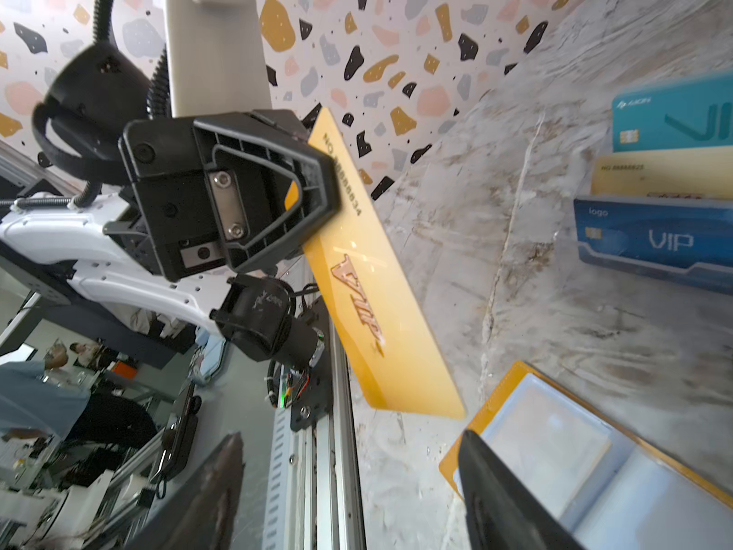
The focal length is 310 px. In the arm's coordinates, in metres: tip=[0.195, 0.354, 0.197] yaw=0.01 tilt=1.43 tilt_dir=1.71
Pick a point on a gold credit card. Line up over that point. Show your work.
Gold credit card: at (369, 305)
Spot straight below the gripper: below the image
Offset right in the image ≈ 0.027 m
Offset up in the image ≈ 0.026 m
Image right, in the arm's axes = (cos(yaw), sin(yaw)) = (cos(0.01), sin(0.01)) = (1.000, 0.010)
Image up, in the arm's axes = (-sin(yaw), cos(yaw)) = (-0.010, 1.000)
Move = offset right * image right + offset up * image up = 0.027 * (1.000, 0.010) + 0.026 * (-0.010, 1.000) = (0.027, 0.026) m
Goal = tip + move = (0.195, 0.354) + (0.027, 0.026) = (0.222, 0.380) m
Distance to move = sqrt(0.027^2 + 0.026^2) = 0.037 m
Lined up before the move (within 0.02 m)? 0.037 >= 0.02, so no
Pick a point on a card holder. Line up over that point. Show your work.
Card holder: at (549, 438)
Spot straight below the gripper: below the image
Offset right in the image ≈ 0.030 m
Offset up in the image ≈ 0.052 m
Image right, in the arm's axes = (cos(yaw), sin(yaw)) = (cos(0.01), sin(0.01)) = (1.000, 0.010)
Image up, in the arm's axes = (-sin(yaw), cos(yaw)) = (-0.010, 1.000)
Move = offset right * image right + offset up * image up = 0.030 * (1.000, 0.010) + 0.052 * (-0.010, 1.000) = (0.029, 0.052) m
Goal = tip + move = (0.195, 0.354) + (0.029, 0.052) = (0.224, 0.406) m
Distance to move = sqrt(0.029^2 + 0.052^2) = 0.060 m
Lined up before the move (within 0.02 m)? 0.060 >= 0.02, so no
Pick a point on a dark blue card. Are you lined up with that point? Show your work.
Dark blue card: at (664, 243)
Spot straight below the gripper: below the image
Offset right in the image ≈ 0.144 m
Offset up in the image ≈ 0.118 m
Image right, in the arm's axes = (cos(yaw), sin(yaw)) = (cos(0.01), sin(0.01)) = (1.000, 0.010)
Image up, in the arm's axes = (-sin(yaw), cos(yaw)) = (-0.010, 1.000)
Move = offset right * image right + offset up * image up = 0.144 * (1.000, 0.010) + 0.118 * (-0.010, 1.000) = (0.143, 0.119) m
Goal = tip + move = (0.195, 0.354) + (0.143, 0.119) = (0.338, 0.473) m
Distance to move = sqrt(0.143^2 + 0.119^2) = 0.186 m
Lined up (within 0.02 m)? 0.186 >= 0.02, so no
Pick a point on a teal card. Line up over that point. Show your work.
Teal card: at (702, 119)
Spot straight below the gripper: below the image
Offset right in the image ≈ 0.198 m
Offset up in the image ≈ 0.157 m
Image right, in the arm's axes = (cos(yaw), sin(yaw)) = (cos(0.01), sin(0.01)) = (1.000, 0.010)
Image up, in the arm's axes = (-sin(yaw), cos(yaw)) = (-0.010, 1.000)
Move = offset right * image right + offset up * image up = 0.198 * (1.000, 0.010) + 0.157 * (-0.010, 1.000) = (0.196, 0.159) m
Goal = tip + move = (0.195, 0.354) + (0.196, 0.159) = (0.391, 0.513) m
Distance to move = sqrt(0.196^2 + 0.159^2) = 0.252 m
Lined up before the move (within 0.02 m)? 0.252 >= 0.02, so no
